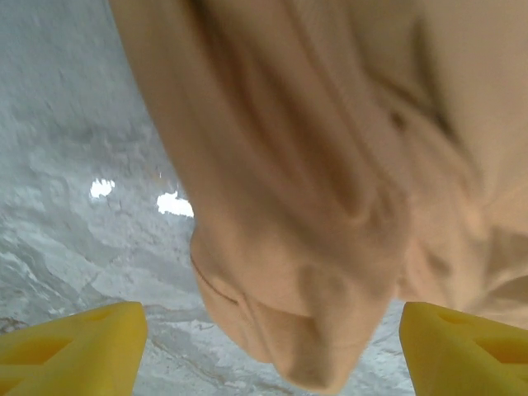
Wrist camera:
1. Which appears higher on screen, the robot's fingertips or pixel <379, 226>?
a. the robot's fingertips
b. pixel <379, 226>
b
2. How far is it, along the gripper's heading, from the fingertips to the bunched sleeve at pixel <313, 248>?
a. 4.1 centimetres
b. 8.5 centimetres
a
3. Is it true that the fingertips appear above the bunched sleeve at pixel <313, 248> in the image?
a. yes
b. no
b
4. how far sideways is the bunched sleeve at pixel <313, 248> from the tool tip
Right 1.7 centimetres
